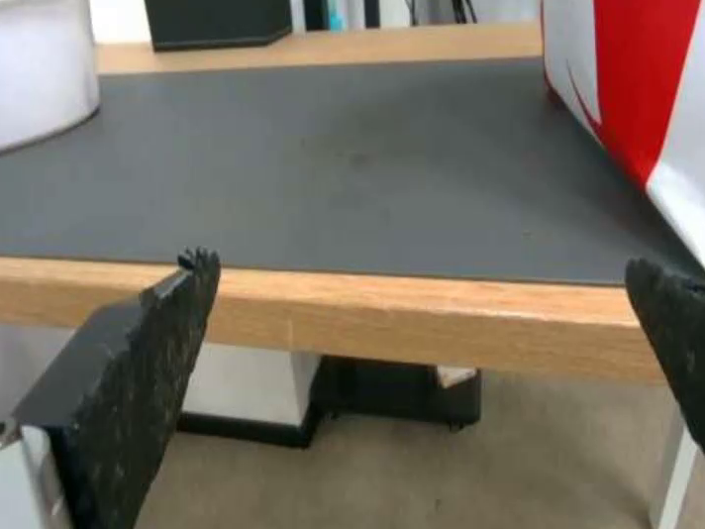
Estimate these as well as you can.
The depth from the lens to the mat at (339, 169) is 34 centimetres.
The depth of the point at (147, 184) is 36 centimetres.
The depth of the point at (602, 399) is 130 centimetres.
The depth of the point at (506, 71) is 51 centimetres.
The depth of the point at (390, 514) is 113 centimetres.
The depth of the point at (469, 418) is 124 centimetres.
